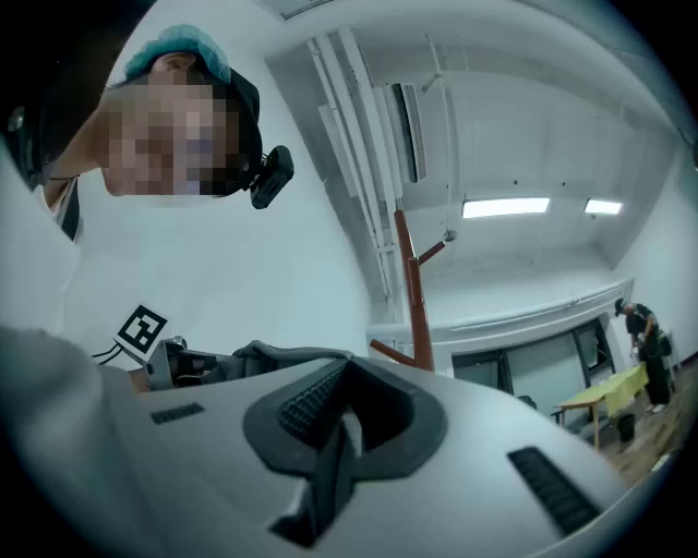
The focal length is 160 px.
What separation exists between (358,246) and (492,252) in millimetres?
2152

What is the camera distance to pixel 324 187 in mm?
1274

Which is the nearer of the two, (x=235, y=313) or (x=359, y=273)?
(x=235, y=313)

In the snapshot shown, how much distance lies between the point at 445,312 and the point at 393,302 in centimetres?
73.3

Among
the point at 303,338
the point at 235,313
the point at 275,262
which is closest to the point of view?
the point at 235,313

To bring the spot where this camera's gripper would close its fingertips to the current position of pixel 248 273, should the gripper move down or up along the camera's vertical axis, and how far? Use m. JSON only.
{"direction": "up", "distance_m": 0.062}

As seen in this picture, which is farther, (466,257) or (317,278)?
(466,257)

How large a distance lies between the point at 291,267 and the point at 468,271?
2.546 meters

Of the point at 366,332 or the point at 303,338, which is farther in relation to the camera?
the point at 366,332

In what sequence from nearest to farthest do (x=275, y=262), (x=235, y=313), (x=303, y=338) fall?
(x=235, y=313) → (x=275, y=262) → (x=303, y=338)

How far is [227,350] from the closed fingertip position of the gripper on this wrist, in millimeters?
526

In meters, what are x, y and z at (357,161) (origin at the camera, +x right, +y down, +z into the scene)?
(0.048, -0.906, 1.161)

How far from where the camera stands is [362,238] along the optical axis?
2.133 meters

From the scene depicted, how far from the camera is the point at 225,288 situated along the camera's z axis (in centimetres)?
45.1

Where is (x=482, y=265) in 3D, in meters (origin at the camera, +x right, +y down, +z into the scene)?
(2.083, -0.161, 2.211)

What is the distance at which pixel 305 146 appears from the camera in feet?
3.388

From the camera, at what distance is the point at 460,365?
1.804 metres

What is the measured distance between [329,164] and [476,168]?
1605 millimetres

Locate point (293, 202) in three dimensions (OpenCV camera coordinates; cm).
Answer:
(-32.6, -41.8, 86.6)

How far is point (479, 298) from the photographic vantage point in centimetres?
195.3

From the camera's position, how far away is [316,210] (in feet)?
3.689

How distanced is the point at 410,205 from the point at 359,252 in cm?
86.6

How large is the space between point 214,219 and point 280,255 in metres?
0.339

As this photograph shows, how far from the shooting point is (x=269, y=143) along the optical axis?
666 millimetres

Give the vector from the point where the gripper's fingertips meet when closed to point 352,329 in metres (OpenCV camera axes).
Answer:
(0.023, 0.471, 1.442)

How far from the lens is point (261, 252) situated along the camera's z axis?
62.1 cm

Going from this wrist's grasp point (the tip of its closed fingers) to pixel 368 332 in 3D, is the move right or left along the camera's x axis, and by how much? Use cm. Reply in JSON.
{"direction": "right", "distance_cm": 21.3}
